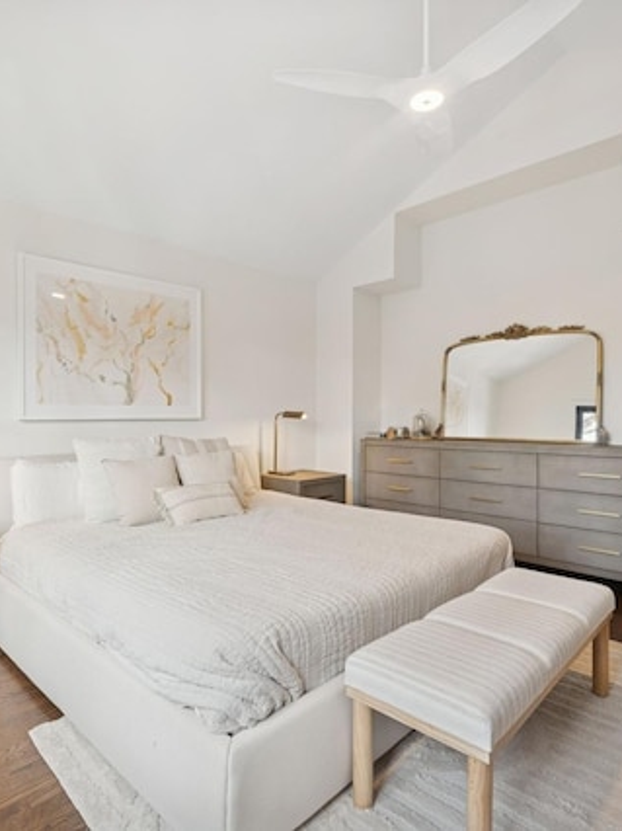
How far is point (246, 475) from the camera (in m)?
3.834
